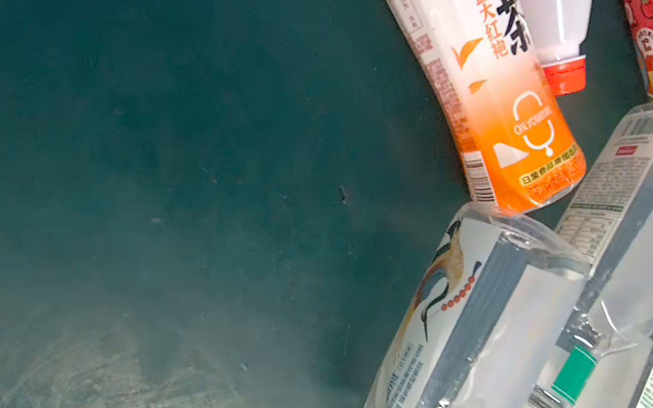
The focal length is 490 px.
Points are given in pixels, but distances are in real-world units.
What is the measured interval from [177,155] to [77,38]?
0.060m

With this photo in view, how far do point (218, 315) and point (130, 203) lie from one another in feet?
0.208

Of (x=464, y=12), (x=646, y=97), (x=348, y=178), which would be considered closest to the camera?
(x=464, y=12)

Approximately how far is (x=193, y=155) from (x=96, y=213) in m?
0.047

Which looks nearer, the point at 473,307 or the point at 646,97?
the point at 473,307

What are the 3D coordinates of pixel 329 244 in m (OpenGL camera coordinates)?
(0.001, -0.020, -0.256)

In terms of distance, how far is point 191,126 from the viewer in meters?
0.225

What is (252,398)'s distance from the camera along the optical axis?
0.799ft

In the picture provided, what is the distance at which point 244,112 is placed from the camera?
9.24 inches

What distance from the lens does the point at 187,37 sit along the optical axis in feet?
0.731

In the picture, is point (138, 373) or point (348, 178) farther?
point (348, 178)

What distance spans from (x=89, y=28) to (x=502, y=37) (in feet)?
0.603

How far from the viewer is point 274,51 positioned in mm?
239

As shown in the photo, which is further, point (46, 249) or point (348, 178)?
point (348, 178)

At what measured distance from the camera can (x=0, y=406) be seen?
0.654 ft

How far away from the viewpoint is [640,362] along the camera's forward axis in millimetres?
314

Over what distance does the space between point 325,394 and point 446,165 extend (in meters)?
0.136

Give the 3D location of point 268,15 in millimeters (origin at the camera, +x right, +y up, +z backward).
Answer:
(-28, 84, -237)

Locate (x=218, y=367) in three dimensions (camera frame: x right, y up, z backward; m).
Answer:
(-0.052, -0.074, -0.236)

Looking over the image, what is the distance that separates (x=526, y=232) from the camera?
0.732ft

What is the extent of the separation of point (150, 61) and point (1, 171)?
0.073 meters

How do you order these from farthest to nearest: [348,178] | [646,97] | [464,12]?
1. [646,97]
2. [348,178]
3. [464,12]

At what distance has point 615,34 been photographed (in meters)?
0.333
